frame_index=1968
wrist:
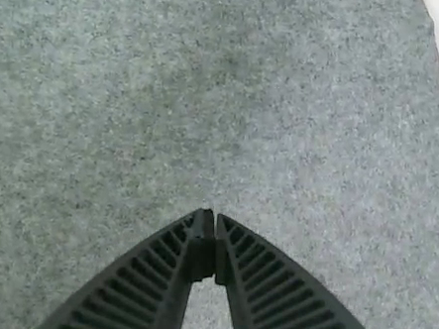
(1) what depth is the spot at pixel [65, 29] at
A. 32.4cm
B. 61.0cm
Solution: A
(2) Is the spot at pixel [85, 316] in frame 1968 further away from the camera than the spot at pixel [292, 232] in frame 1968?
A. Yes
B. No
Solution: B
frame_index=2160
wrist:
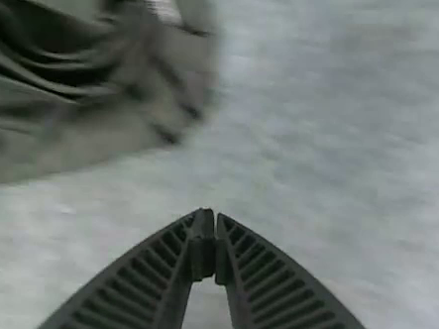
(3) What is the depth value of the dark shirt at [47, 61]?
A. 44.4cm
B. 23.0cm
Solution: B
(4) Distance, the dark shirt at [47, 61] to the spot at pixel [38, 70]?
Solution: 0.7cm
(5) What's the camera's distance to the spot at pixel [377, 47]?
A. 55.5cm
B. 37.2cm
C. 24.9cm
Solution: C
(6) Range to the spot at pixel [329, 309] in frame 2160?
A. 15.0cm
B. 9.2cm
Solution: B
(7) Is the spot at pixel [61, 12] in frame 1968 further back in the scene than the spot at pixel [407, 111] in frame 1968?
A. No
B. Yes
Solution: A
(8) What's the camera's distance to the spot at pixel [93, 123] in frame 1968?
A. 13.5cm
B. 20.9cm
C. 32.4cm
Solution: C
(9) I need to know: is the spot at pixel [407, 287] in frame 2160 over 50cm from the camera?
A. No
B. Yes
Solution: A
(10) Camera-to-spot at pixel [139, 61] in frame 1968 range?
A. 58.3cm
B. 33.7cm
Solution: B
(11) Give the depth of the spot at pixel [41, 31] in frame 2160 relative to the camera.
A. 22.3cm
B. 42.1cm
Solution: A
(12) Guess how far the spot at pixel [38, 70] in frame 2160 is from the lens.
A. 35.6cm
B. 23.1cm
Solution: B
